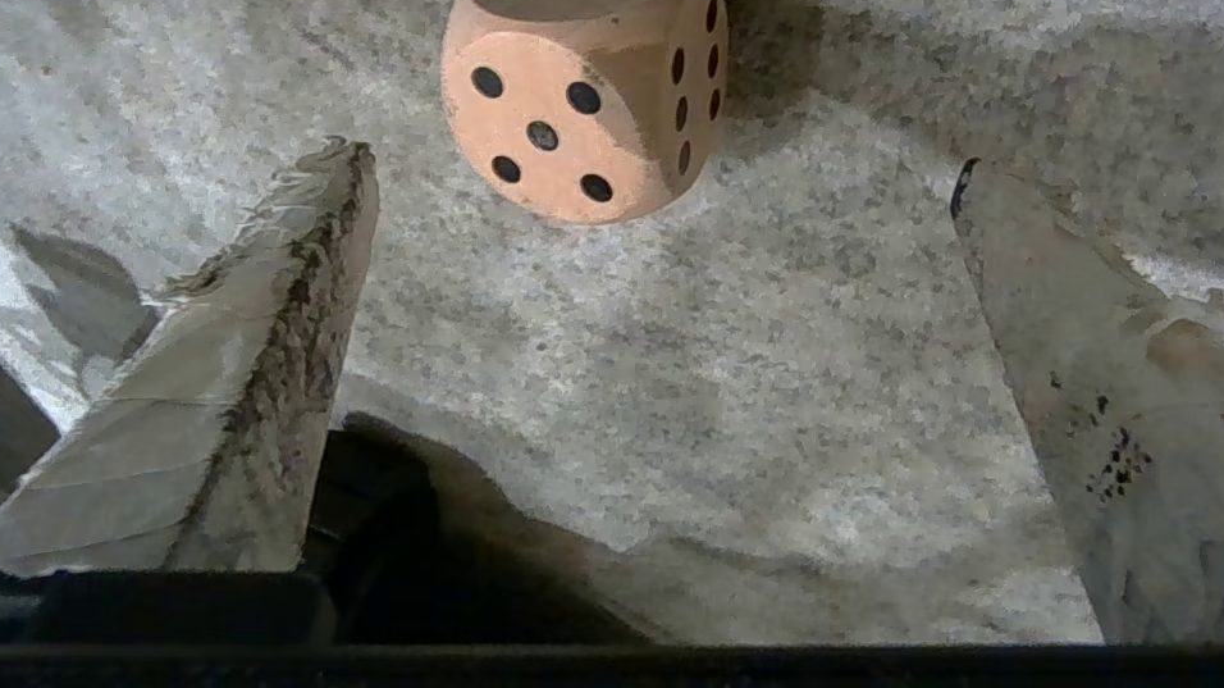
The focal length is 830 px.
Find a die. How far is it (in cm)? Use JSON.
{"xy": [585, 64], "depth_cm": 15.3}
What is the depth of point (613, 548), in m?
0.394
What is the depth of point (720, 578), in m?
0.371
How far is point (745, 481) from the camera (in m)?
0.312
